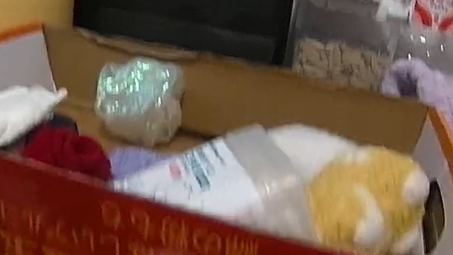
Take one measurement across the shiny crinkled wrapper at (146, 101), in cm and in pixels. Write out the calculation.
Real size: about 6.2 cm
Edge pixels: (95, 97), (180, 104)
Apparent size = sqrt((180 - 95)^2 + (104 - 97)^2) = 85 px
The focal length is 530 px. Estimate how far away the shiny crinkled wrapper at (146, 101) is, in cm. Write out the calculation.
Depth = focal length * real size / apparent size = 530 * 6.2 / 85 = 38.7 cm
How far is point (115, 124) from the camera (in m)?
0.378
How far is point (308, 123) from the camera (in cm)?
39.3
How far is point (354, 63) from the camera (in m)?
0.507
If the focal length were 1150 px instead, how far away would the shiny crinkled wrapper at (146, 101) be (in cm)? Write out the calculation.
Depth = focal length * real size / apparent size = 1150 * 6.2 / 85 = 83.9 cm
